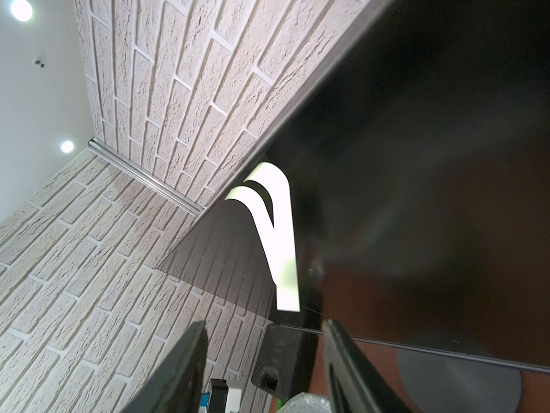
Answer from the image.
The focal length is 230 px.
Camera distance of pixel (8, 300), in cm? 58 cm
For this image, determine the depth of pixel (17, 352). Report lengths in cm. 56 cm
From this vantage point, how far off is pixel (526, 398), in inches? 14 in
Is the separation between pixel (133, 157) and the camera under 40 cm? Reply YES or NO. NO
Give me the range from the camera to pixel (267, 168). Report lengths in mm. 120 mm
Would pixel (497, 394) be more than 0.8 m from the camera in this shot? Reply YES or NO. NO
